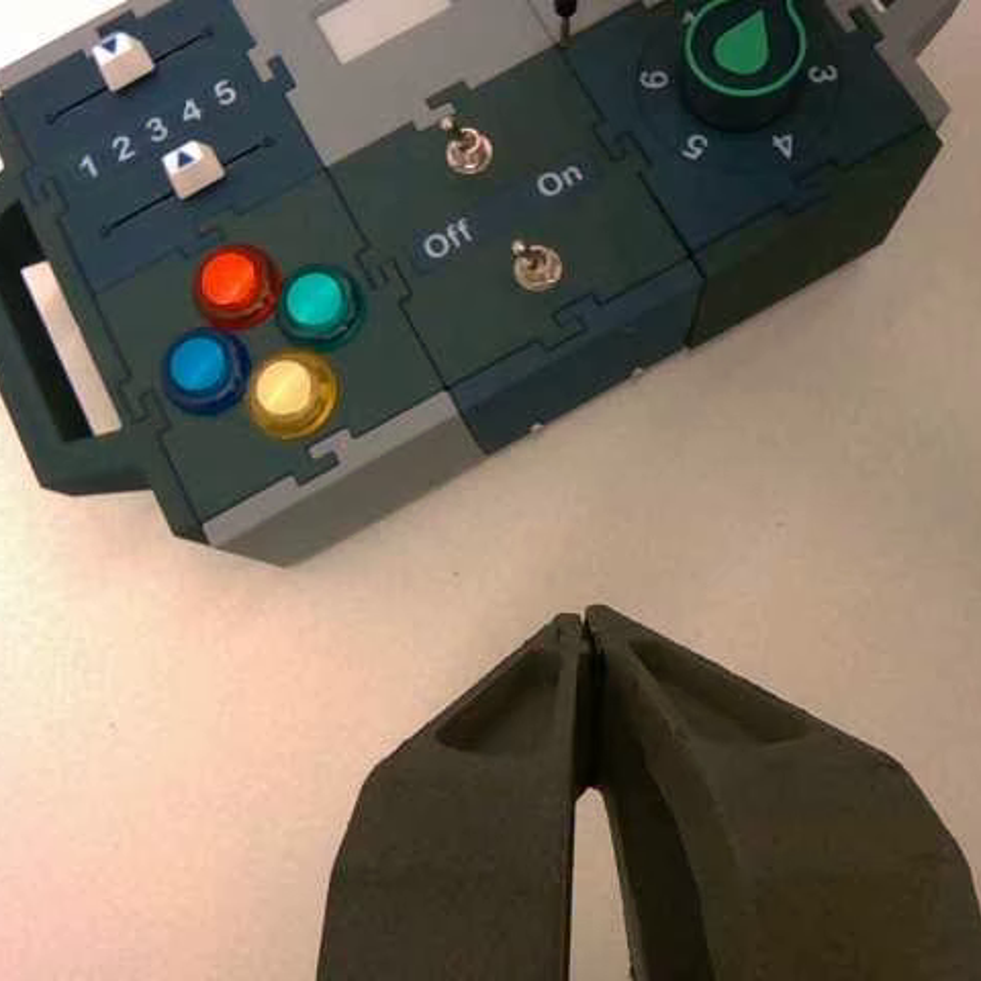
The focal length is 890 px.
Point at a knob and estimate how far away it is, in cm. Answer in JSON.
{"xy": [746, 39], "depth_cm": 30.4}
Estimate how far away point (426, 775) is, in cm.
8.3
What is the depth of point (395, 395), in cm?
31.4
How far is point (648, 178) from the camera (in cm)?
32.0
